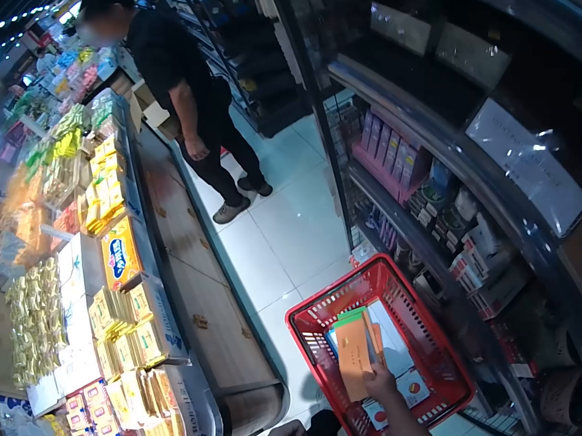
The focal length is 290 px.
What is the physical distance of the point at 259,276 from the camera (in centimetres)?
158.5

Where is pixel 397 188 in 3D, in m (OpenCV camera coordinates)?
(0.251, -0.071, 0.638)

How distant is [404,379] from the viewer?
26.60 inches

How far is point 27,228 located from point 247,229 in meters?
1.228

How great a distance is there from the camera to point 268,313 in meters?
1.430

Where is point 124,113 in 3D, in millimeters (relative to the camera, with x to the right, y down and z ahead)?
(-1038, -689, 1512)

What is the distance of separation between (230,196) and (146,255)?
0.743 metres

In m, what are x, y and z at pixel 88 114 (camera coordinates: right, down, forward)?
(-1.289, -0.701, 1.434)

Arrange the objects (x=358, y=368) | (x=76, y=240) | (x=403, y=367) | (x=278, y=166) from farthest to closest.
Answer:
1. (x=278, y=166)
2. (x=76, y=240)
3. (x=403, y=367)
4. (x=358, y=368)

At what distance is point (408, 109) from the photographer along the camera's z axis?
0.363 meters

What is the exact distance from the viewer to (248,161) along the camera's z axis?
5.225ft

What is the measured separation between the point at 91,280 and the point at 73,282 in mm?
84

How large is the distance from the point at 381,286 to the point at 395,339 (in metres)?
0.184

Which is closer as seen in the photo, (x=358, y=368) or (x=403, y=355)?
(x=358, y=368)

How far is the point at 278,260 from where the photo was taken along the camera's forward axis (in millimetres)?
1621

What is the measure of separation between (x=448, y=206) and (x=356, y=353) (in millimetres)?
460

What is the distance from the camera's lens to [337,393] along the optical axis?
0.610 m

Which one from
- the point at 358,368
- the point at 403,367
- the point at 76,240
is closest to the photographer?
the point at 358,368

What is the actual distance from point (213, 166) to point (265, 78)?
0.769 meters

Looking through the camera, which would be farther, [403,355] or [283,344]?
[283,344]

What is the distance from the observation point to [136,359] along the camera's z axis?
61.1 cm

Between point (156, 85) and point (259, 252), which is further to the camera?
point (259, 252)

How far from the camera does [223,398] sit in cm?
70.8
